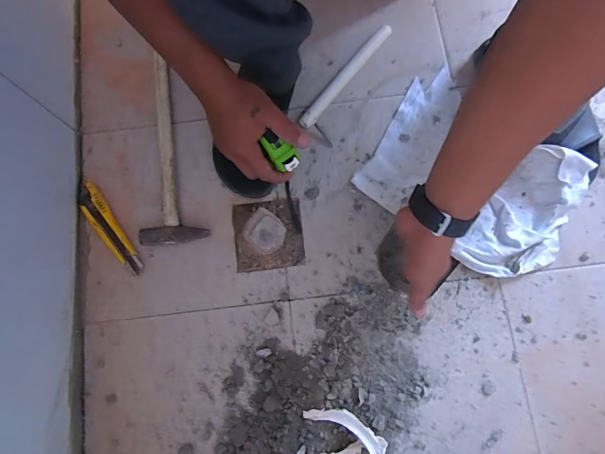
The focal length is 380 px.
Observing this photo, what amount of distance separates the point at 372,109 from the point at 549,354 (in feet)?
1.427

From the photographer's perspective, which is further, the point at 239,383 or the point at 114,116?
the point at 114,116

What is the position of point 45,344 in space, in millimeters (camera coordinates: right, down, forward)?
(-332, 151, 472)

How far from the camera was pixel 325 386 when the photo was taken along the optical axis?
0.514m

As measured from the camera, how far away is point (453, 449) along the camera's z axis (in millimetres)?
505

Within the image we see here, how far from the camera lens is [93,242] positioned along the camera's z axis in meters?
0.567

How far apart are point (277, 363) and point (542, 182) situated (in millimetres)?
456

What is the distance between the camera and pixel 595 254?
560 millimetres

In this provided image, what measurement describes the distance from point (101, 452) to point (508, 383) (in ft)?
1.851

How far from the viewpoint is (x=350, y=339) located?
0.525 meters

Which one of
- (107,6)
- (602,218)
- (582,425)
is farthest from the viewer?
(107,6)

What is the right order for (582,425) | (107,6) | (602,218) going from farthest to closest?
(107,6)
(602,218)
(582,425)

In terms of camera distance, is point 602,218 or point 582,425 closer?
point 582,425

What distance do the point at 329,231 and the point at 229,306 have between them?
0.184 meters

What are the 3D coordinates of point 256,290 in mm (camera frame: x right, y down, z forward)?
(-68, 93, 546)

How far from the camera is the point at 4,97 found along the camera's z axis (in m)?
0.439

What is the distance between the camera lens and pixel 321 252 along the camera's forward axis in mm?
558

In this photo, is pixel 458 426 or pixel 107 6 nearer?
pixel 458 426

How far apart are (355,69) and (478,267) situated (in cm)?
35.6

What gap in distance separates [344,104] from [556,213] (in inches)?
13.73

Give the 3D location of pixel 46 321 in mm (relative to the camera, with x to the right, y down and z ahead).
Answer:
(-337, 124, 480)

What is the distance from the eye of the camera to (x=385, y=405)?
1.667 feet

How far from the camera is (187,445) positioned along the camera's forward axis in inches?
19.74
